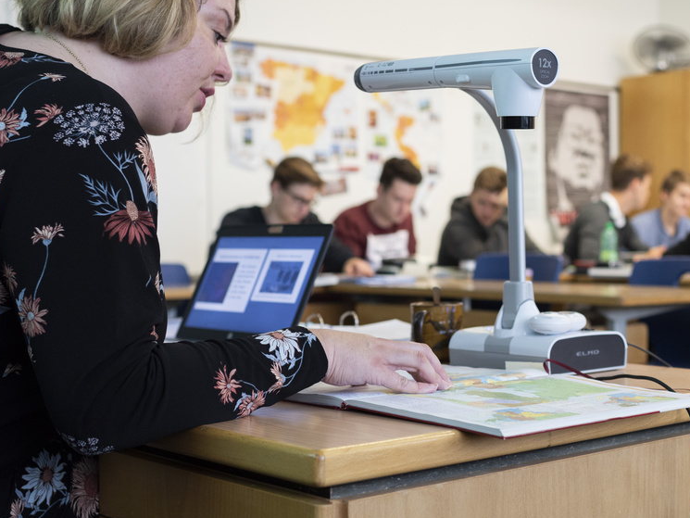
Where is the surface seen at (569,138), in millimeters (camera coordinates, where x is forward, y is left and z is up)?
(7222, -1646, 886)

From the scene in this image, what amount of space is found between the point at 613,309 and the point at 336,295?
1.22m

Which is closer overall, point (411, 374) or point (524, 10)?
point (411, 374)

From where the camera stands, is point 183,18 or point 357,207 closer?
point 183,18

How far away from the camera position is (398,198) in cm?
492

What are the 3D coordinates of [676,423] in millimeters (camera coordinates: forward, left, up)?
(1090, -369, -184)

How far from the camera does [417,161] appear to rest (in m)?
6.30

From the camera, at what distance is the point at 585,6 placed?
7.33 m

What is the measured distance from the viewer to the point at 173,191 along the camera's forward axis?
17.7 ft

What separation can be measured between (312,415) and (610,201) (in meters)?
4.73

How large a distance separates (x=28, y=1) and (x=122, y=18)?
0.43 ft

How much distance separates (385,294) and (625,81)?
4664 millimetres

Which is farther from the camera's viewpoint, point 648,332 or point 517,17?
point 517,17

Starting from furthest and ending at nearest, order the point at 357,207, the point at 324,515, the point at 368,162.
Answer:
the point at 368,162 → the point at 357,207 → the point at 324,515

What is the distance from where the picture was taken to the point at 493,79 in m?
1.27

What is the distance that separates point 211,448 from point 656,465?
482mm

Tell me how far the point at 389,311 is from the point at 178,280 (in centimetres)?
127

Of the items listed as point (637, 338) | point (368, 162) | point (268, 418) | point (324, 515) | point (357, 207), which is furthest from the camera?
point (368, 162)

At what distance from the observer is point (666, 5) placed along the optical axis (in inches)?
307

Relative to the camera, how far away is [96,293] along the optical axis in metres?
0.85

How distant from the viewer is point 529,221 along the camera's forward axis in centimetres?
697

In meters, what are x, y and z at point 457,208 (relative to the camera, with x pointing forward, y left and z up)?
(5.27, -0.60, 0.27)

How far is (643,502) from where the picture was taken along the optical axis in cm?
106
